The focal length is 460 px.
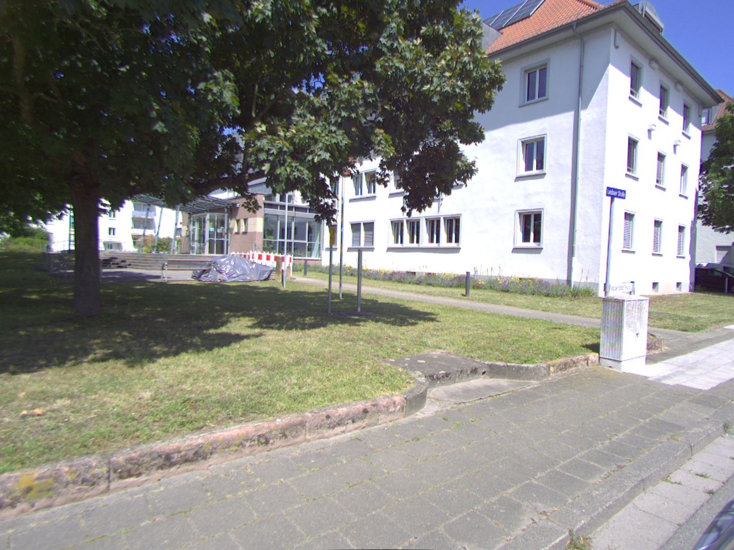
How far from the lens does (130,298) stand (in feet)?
41.2

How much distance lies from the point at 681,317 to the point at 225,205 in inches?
1072

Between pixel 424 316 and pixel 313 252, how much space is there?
77.6 ft

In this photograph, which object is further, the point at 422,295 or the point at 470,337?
the point at 422,295

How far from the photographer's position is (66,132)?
6101 mm

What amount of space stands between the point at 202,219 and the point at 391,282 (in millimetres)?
16049

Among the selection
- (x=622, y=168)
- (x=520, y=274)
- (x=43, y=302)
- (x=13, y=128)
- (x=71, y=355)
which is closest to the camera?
(x=71, y=355)

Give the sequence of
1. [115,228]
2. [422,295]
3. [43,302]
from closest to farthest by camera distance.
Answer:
[43,302] < [422,295] < [115,228]

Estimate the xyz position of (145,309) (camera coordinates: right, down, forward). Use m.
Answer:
(-5.12, 0.76, 10.77)

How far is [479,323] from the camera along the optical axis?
8.38 m

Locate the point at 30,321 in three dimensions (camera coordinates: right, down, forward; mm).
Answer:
(-6071, 808, 8479)

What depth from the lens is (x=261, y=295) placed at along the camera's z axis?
14375mm

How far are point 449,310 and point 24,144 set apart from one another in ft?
29.6

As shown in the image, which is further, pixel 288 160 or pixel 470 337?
pixel 470 337

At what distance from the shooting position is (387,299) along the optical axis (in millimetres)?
14076

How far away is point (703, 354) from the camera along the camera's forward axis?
7.55m

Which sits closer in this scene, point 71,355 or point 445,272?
point 71,355

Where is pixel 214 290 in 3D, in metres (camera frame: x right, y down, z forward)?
(-4.93, 0.47, 14.95)

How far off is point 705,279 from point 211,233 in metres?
33.9

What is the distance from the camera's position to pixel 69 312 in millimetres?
9326

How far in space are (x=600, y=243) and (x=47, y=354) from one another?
17.1 metres

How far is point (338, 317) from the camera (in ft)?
30.4

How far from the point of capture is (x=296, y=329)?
288 inches
